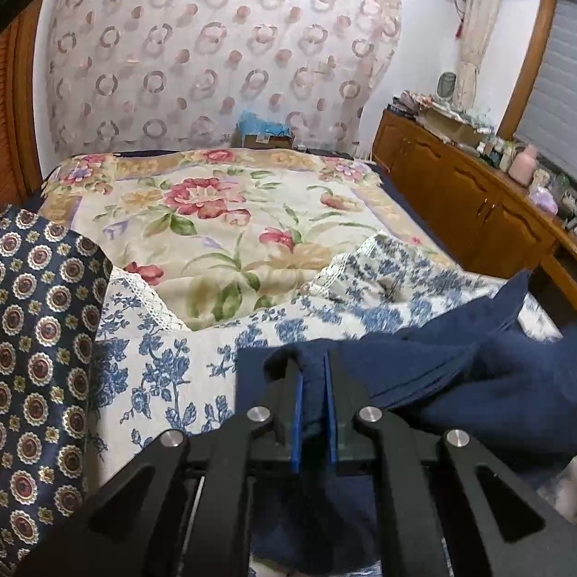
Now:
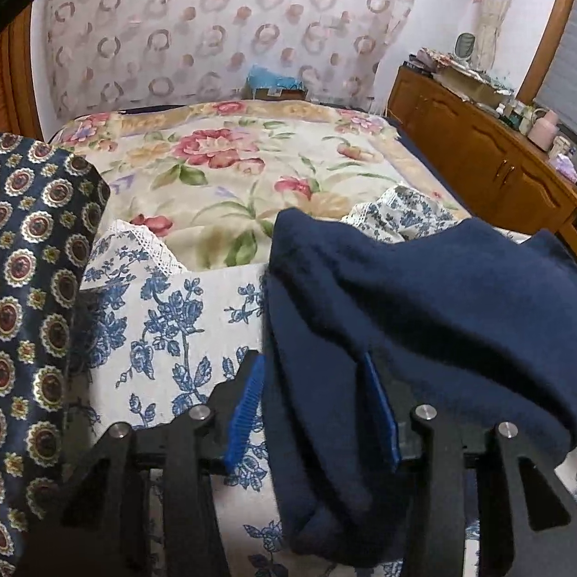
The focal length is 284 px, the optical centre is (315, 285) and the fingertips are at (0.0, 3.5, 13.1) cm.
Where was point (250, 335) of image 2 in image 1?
[226, 386]
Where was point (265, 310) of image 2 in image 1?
[239, 366]
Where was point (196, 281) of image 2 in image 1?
[184, 341]
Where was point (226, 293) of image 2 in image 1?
[208, 352]
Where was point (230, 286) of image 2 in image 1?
[211, 346]
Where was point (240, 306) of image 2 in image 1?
[219, 363]
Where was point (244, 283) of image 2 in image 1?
[222, 344]
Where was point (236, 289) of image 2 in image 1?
[216, 349]
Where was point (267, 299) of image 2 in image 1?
[240, 358]
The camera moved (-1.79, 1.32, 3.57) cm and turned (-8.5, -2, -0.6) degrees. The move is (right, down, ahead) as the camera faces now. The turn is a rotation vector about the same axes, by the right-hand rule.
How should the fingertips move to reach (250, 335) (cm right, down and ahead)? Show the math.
In image 1: (226, 386)
Lens distortion: too large to triangulate
Depth: about 13.8 cm
Right of the camera: about -3.3 cm
Down from the camera: about 2.5 cm
From the fingertips = (right, down, depth) - fingertips = (-3.3, 2.5, 13.8) - (0.0, 3.5, 13.1) = (-3.3, -1.0, 0.7) cm
Between the fingers? maybe
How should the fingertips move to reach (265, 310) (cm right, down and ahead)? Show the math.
In image 1: (239, 366)
Lens distortion: too large to triangulate
Depth: about 14.8 cm
Right of the camera = (x - centre x) * depth / focal length = (265 - 315) * 14.8 / 284 = -2.6 cm
Down from the camera = (y - centre y) * depth / focal length = (310 - 285) * 14.8 / 284 = 1.3 cm
From the fingertips = (right, down, depth) - fingertips = (-2.6, 1.3, 14.8) - (0.0, 3.5, 13.1) = (-2.6, -2.2, 1.7) cm
Between the fingers? no
